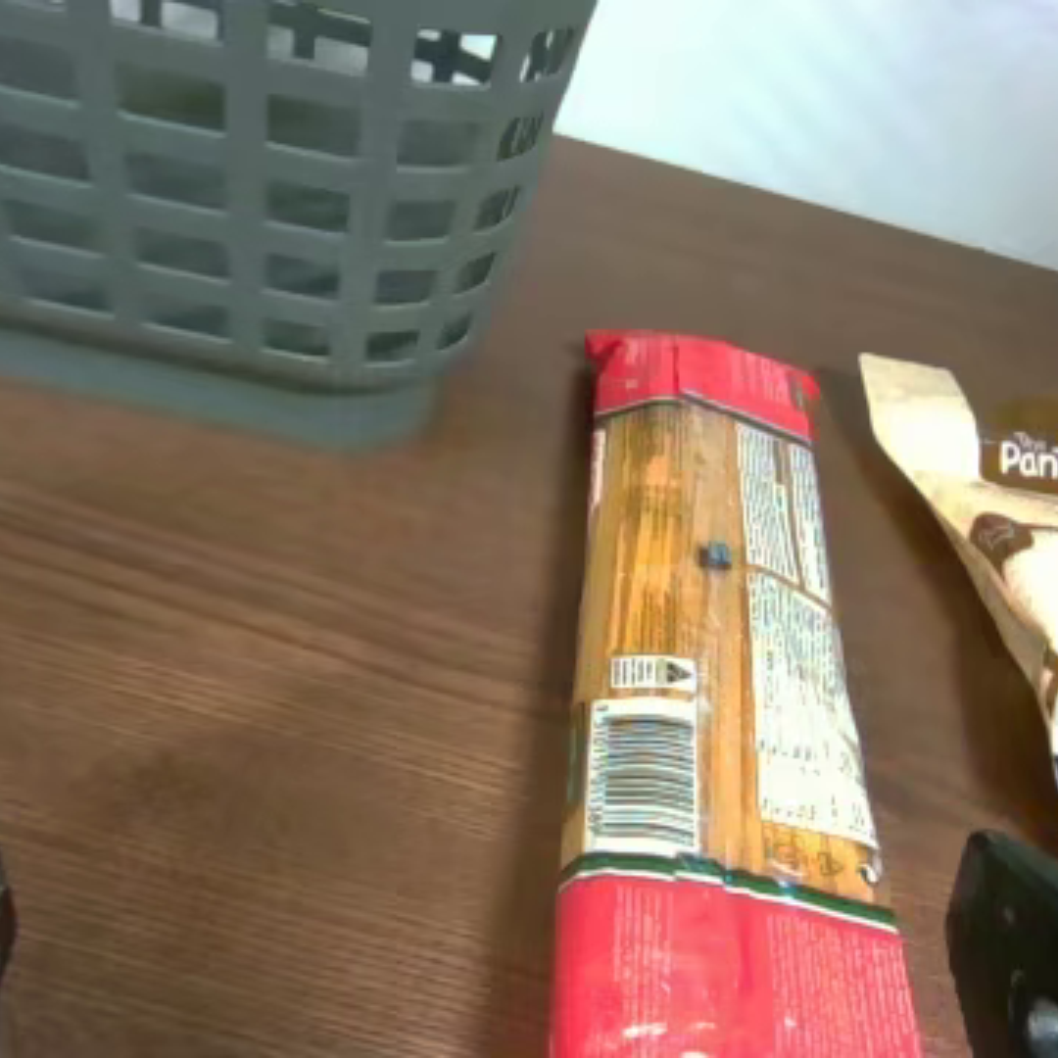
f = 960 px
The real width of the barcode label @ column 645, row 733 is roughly 1.0 inches.
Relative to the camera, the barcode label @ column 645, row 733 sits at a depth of 9.4 inches.
